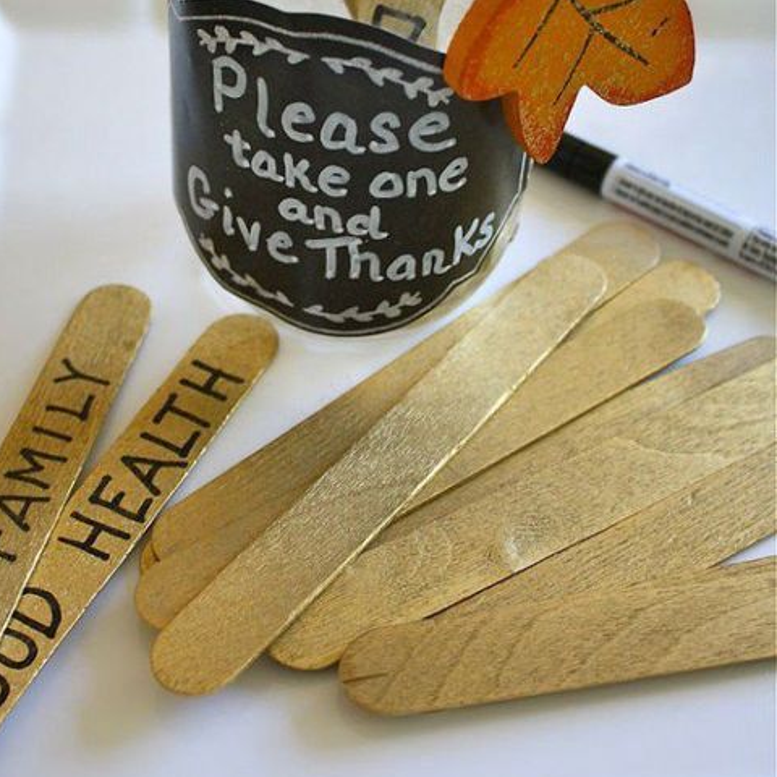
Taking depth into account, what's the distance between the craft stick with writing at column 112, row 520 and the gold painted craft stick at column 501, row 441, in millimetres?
My estimate is 86 millimetres.
